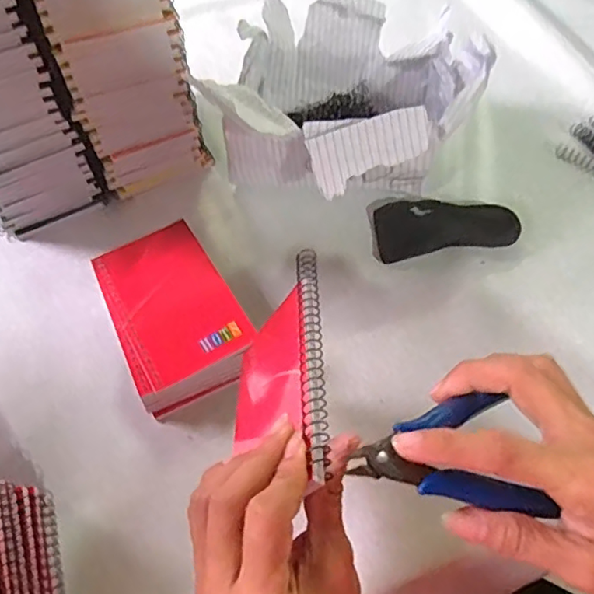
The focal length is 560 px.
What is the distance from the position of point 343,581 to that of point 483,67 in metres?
0.387

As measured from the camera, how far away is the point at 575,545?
235 mm

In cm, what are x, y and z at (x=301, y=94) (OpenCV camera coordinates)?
(0.4, -20.0, 55.5)

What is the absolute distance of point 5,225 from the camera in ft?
1.614

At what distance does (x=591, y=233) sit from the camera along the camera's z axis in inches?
18.95

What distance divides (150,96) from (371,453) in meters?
0.342

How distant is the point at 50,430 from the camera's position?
0.407 meters

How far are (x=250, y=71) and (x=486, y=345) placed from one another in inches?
11.98

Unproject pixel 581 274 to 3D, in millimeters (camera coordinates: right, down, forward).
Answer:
(235, -18, 464)

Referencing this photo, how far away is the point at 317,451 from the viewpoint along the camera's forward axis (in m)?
0.256

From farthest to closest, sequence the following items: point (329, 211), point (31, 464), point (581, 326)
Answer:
point (329, 211) > point (581, 326) > point (31, 464)

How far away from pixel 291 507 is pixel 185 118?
0.359 metres

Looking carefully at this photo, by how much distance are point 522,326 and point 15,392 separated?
0.394 metres

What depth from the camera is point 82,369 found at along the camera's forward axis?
433 millimetres

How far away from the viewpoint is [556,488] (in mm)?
233

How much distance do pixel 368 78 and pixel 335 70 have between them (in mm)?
33

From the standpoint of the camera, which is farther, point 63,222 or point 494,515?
point 63,222

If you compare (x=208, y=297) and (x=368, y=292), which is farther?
(x=368, y=292)

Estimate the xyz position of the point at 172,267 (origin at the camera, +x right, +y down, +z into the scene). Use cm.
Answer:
(-9.5, -2.2, 42.9)

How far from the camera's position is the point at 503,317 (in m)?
0.449

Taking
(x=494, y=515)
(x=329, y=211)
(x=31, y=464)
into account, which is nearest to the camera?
(x=494, y=515)

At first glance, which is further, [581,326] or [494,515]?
[581,326]

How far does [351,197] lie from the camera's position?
1.672 ft
